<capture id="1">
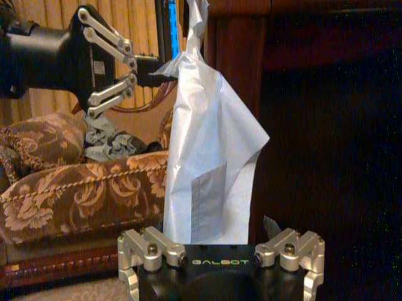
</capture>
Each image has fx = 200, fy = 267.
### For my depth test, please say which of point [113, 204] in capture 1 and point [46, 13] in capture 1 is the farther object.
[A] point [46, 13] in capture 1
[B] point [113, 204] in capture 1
A

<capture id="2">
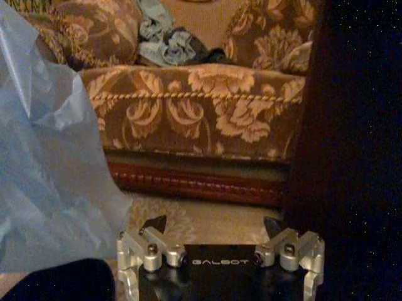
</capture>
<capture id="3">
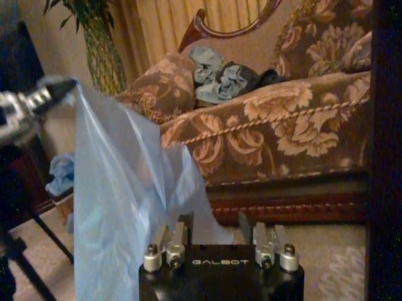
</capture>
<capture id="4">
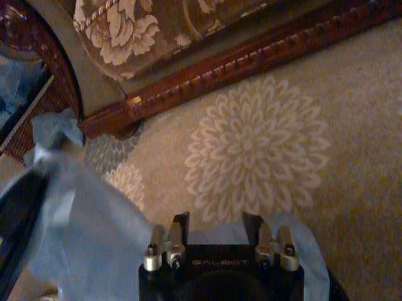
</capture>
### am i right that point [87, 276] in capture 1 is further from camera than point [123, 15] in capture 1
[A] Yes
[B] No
B

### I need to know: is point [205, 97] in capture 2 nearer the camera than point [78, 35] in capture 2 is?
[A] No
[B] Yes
B

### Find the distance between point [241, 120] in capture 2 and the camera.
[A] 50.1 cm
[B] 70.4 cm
B

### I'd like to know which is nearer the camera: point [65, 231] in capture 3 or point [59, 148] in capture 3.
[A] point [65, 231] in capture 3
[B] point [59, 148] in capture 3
A

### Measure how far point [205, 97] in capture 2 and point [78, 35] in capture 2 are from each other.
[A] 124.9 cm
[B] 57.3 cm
B

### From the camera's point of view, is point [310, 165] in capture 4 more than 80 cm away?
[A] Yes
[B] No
B

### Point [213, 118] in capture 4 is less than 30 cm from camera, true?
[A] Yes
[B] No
B

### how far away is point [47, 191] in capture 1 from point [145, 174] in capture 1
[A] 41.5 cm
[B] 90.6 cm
A

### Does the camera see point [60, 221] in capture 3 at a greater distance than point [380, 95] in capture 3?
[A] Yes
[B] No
A

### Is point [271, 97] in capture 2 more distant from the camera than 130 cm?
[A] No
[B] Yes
A

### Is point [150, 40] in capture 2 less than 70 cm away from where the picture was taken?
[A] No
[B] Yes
A

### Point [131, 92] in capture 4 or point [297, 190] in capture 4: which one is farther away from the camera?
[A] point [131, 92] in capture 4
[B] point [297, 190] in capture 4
A

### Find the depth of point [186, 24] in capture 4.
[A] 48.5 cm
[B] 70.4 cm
A

